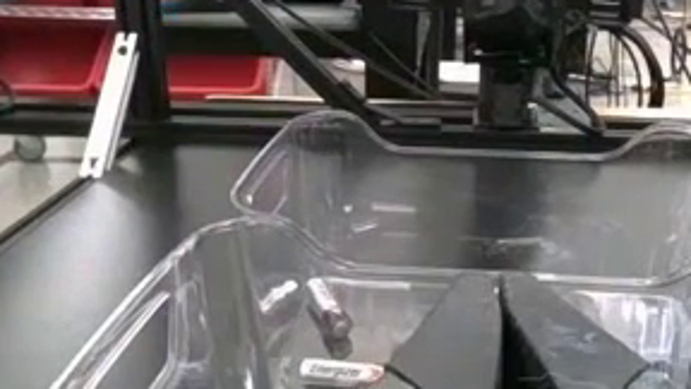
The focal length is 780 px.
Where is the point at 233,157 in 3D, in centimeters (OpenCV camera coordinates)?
(-10.8, -3.7, 78.2)

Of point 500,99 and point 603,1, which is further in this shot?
point 500,99

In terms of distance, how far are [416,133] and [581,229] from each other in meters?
0.226

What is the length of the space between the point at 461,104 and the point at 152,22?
0.324 m

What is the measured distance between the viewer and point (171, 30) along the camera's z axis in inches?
33.97

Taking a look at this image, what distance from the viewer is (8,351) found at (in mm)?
449

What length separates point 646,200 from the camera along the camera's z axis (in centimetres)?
62.5

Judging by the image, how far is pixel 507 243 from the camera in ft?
1.820

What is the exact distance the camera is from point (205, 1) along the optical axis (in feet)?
2.855

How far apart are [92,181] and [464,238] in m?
0.355

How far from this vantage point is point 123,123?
0.816m

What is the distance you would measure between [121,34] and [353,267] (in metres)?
0.398

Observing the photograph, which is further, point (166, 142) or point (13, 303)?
point (166, 142)

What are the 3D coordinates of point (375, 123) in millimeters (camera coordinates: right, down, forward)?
(31, -70, 770)

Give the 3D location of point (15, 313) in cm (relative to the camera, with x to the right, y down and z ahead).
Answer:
(-19.9, 7.2, 49.1)

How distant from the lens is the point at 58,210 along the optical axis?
654 mm

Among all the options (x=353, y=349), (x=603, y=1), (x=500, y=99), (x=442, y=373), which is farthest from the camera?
(x=500, y=99)

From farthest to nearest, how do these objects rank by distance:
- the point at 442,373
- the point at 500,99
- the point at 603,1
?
the point at 500,99 → the point at 603,1 → the point at 442,373

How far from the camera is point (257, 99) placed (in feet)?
2.808

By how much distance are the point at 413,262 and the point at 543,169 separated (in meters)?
0.221

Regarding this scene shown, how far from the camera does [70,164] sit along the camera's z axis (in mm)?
783

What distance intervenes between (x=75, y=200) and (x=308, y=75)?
246 millimetres
